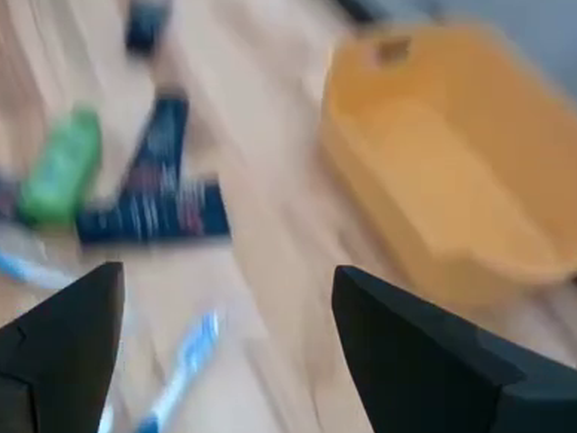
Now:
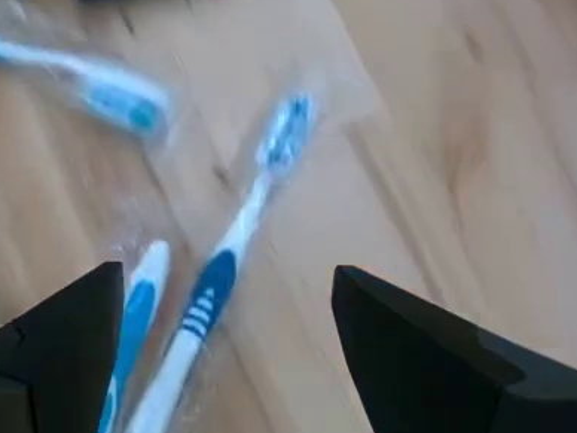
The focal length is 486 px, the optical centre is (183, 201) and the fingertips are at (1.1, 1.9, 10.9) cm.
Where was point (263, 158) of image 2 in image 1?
[183, 355]
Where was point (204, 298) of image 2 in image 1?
out of view
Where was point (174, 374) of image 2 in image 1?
out of view
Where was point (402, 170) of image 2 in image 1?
[278, 376]
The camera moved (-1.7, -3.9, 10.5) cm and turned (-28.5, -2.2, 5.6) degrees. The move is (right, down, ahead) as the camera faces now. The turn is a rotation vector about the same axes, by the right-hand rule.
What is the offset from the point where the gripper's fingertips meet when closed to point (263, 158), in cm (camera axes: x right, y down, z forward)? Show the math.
Match in image 1: (183, 355)
Lens distortion: small
With the camera's turn undone = (183, 355) rotated by (28.5, 2.2, -5.6) degrees = (205, 106)
Disparity in x = 205 - 263 = -58 px
Pixels from centre = 205 - 183 = 22 px
Depth = (focal length * move right - pixels from centre * move ahead) / disparity = (486 * (-1.7) - 22 * 10.5) / (-58) = (-826.2 - 231) / (-58) = -1057.2 / (-58) = 18.2 cm
Right of the camera = (x - centre x) * depth / focal length = (263 - 183) * 18.2 / 486 = 3.0 cm
Down from the camera = (y - centre y) * depth / focal length = (158 - 201) * 18.2 / 486 = -1.6 cm
Offset = (right, down, depth) - fingertips = (3.0, -1.6, 18.2) - (1.1, 1.9, 10.9) = (1.9, -3.5, 7.3) cm
Between the fingers? no
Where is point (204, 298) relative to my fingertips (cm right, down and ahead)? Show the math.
Match in image 1: out of view, so can't triangulate
Estimated depth ~ 17.6 cm
Right of the camera = (x - centre x) * depth / focal length = (204 - 183) * 17.6 / 486 = 0.8 cm
Down from the camera = (y - centre y) * depth / focal length = (298 - 201) * 17.6 / 486 = 3.5 cm
Offset = (right, down, depth) - fingertips = (0.8, 3.5, 17.6) - (1.1, 1.9, 10.9) = (-0.3, 1.6, 6.7) cm
Between the fingers? no
